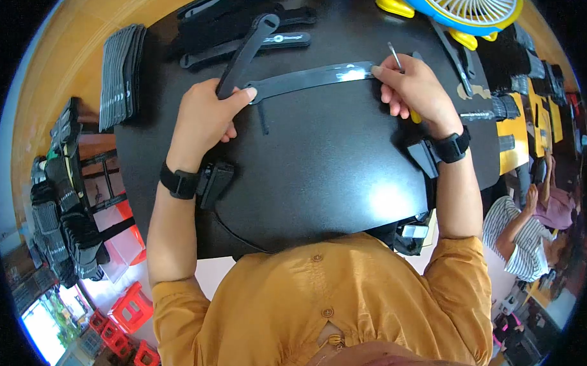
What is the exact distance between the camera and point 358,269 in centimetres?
22.1

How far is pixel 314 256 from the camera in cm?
25.3

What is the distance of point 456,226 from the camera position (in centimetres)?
23.1

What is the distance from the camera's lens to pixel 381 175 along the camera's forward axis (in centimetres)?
27.5

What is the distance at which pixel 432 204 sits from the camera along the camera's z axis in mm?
273

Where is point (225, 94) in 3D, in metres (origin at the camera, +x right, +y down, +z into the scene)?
(-0.084, -0.111, 0.217)

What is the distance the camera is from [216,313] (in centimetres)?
19.6

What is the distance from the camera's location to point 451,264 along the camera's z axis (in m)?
0.202

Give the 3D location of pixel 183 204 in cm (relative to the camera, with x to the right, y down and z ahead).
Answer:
(-14.7, 2.7, 23.1)

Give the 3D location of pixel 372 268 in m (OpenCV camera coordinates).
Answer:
(0.106, 0.113, 0.229)

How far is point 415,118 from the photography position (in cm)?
24.5

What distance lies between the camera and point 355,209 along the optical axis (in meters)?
0.286
